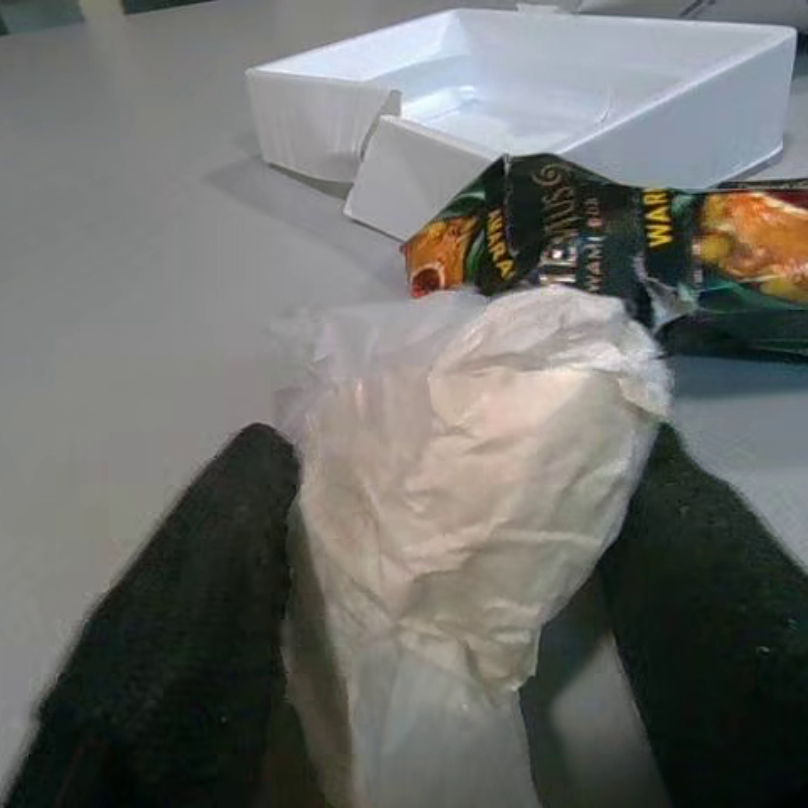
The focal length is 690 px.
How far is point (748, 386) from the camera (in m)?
0.131
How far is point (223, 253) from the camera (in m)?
0.218
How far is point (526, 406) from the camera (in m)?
0.074
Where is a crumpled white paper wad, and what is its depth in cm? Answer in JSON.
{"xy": [467, 423], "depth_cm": 7.6}
